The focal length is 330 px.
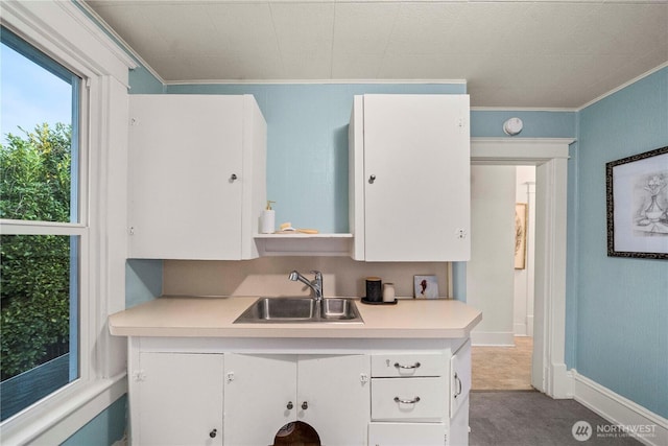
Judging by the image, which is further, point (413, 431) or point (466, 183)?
point (466, 183)

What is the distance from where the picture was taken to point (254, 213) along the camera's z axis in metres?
1.81

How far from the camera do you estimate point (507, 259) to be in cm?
374

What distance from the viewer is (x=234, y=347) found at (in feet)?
4.83

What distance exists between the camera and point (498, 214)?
3742 millimetres

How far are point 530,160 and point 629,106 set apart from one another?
66cm

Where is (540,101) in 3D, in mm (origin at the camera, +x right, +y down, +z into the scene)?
(1548, -909, 2447)

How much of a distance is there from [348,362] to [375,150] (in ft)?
3.56

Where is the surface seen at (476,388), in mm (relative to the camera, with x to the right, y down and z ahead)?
(1208, 1399, 2764)

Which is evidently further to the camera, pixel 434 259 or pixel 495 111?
pixel 495 111

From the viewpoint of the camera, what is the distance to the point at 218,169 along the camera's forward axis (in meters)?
1.73

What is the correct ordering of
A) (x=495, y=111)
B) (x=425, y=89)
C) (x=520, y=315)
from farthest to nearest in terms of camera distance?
(x=520, y=315)
(x=495, y=111)
(x=425, y=89)

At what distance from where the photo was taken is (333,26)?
1579 mm

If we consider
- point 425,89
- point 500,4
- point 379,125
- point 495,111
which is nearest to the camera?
point 500,4

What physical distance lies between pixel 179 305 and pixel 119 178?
75cm

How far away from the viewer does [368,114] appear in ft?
5.85

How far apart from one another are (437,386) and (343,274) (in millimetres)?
870

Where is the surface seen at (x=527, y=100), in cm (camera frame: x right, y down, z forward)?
(144, -91, 243)

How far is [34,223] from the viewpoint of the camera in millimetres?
1239

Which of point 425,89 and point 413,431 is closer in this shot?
point 413,431

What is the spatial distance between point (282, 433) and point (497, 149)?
2.43m

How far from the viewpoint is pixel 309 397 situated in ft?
4.85

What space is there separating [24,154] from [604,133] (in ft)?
10.9
